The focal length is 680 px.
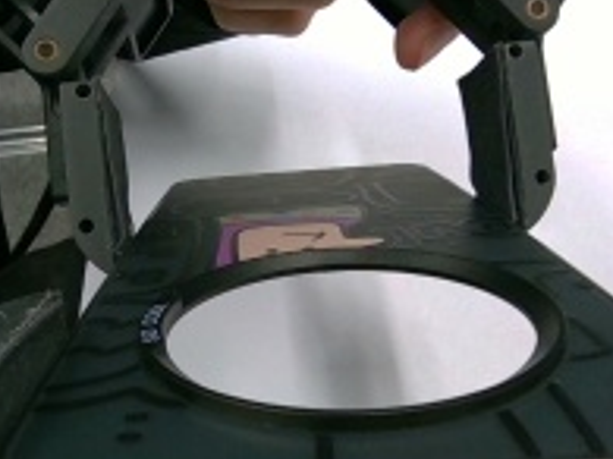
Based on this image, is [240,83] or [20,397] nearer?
[20,397]

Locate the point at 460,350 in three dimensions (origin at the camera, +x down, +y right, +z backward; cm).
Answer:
(4.1, 5.2, -23.0)

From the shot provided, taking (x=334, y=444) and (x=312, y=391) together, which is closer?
(x=334, y=444)

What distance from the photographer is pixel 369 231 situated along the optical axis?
0.148 meters

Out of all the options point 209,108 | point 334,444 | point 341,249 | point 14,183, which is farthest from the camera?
point 14,183

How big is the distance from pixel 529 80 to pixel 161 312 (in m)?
0.096

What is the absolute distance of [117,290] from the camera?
0.362 ft

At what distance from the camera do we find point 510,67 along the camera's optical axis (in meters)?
0.148

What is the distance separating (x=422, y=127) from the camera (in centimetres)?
32.2

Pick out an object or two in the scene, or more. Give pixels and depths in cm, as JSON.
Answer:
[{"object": "case", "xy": [375, 454], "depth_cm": 6.7}]

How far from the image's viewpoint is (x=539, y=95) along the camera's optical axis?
150 millimetres

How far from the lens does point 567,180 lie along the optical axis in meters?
0.292

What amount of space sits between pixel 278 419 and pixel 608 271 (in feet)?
0.703

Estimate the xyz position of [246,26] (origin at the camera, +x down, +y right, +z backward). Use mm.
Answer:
(-61, -18, -212)

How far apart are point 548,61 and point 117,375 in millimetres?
331

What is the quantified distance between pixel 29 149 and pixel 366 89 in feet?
4.249

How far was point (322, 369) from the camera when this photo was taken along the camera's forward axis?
22.6 cm

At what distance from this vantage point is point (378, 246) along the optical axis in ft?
0.445
